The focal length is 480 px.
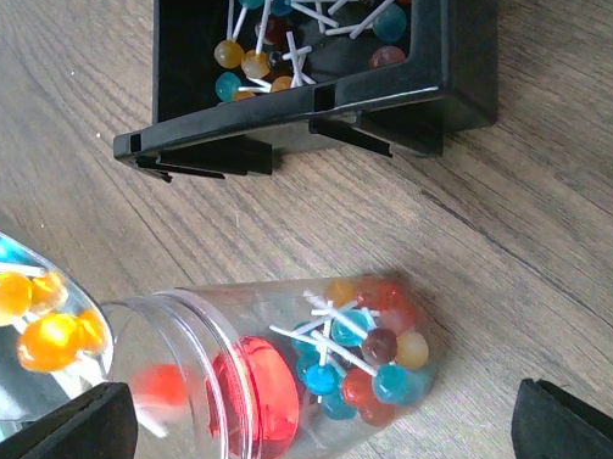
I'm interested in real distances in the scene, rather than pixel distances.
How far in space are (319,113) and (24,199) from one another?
39.1cm

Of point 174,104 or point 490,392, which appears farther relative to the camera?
point 174,104

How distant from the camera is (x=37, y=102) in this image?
0.418 metres

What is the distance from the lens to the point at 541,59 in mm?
171

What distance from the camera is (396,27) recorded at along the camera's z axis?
0.194m

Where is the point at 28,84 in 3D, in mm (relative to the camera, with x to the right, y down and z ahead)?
(-250, -130, 431)

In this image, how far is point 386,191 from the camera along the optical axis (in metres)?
0.207

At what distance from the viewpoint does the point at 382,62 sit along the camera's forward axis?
0.641 ft

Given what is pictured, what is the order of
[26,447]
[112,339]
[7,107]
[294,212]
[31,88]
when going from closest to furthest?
[26,447] → [112,339] → [294,212] → [31,88] → [7,107]

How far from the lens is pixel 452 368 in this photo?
186 millimetres

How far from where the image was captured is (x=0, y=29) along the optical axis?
47.3cm

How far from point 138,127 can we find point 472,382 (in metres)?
0.261

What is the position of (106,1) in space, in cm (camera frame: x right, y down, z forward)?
(-14.8, -16.8, 35.5)

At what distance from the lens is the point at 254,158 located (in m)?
0.227

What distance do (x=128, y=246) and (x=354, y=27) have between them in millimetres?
210

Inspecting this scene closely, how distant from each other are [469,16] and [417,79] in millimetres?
37

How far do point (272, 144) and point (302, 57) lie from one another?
4.9cm

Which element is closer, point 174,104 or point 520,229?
point 520,229

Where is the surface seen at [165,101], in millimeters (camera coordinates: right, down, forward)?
(-70, -64, 239)

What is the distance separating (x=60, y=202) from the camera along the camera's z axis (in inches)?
15.23

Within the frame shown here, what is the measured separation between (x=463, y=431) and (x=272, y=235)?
127 mm

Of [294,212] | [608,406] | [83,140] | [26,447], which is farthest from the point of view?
[83,140]

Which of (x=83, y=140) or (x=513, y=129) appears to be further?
(x=83, y=140)
